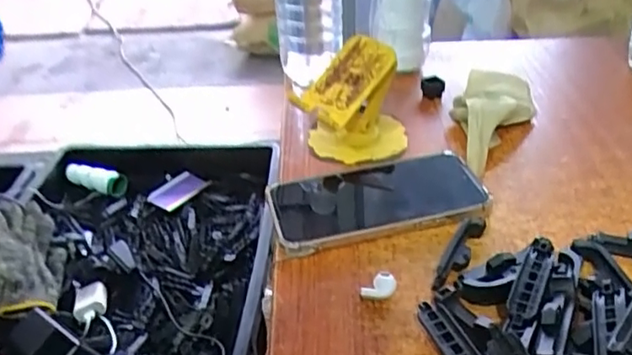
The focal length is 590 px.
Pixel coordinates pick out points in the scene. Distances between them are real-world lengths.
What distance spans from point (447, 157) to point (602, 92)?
26.9cm

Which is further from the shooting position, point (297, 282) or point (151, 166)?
point (151, 166)

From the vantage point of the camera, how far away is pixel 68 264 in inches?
36.03

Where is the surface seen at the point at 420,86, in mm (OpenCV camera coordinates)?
(111, -96, 625)

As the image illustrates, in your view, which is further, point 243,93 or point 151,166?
point 243,93

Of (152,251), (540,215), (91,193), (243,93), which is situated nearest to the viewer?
(540,215)

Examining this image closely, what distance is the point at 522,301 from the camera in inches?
14.12

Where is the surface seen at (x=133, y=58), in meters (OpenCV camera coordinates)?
(-0.711, -0.464, 2.397)

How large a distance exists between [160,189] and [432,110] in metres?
0.664

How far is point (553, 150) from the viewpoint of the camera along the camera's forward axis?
0.535 metres

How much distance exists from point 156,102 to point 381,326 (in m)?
1.663

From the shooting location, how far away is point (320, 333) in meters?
0.372

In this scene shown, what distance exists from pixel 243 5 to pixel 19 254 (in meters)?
1.514

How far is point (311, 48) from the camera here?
0.638 meters

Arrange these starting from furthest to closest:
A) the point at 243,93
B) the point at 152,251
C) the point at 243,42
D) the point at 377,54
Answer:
the point at 243,42 → the point at 243,93 → the point at 152,251 → the point at 377,54

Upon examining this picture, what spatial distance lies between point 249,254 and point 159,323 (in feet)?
0.572

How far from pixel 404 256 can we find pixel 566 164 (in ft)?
0.647

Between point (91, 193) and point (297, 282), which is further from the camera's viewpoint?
point (91, 193)

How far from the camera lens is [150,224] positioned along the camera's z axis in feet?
3.353

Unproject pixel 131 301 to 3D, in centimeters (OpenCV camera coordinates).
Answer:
(-26.6, 18.0, 87.8)

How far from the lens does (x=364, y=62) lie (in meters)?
0.533

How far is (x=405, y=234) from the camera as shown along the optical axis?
1.449 ft

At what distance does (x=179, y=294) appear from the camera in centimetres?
87.3
